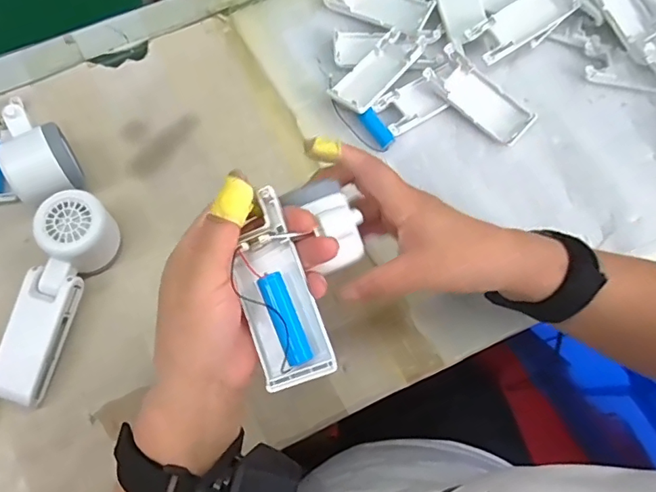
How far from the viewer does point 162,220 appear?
1.395 feet

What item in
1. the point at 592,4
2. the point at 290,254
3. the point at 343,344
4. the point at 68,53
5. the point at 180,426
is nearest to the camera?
the point at 180,426

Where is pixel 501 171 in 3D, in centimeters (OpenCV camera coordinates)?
(15.4, -6.7, 48.0)

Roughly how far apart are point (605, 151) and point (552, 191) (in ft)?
0.230

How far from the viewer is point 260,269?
0.923 ft

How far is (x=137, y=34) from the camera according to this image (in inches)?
19.09

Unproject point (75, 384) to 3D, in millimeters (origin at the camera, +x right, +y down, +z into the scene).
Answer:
(-202, 111, 371)

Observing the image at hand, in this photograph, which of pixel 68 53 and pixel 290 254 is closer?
pixel 290 254

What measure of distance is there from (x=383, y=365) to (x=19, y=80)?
1.399 ft

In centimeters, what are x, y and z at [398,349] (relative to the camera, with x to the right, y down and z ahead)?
(5.6, 8.7, 42.4)

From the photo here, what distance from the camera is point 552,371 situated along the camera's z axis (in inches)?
25.91

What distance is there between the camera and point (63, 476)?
341 mm

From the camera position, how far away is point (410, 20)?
501 millimetres

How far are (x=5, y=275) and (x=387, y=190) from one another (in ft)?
1.075

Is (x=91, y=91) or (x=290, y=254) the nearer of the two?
(x=290, y=254)

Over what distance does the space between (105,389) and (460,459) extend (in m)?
0.329

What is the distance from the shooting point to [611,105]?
0.531 metres

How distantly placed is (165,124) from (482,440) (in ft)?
1.688

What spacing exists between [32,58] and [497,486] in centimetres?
52.7

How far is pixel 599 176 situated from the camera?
0.494 meters

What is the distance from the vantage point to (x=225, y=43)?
0.487 m

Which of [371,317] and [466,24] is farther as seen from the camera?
[466,24]

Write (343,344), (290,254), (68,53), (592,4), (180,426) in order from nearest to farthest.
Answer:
(180,426) < (290,254) < (343,344) < (68,53) < (592,4)
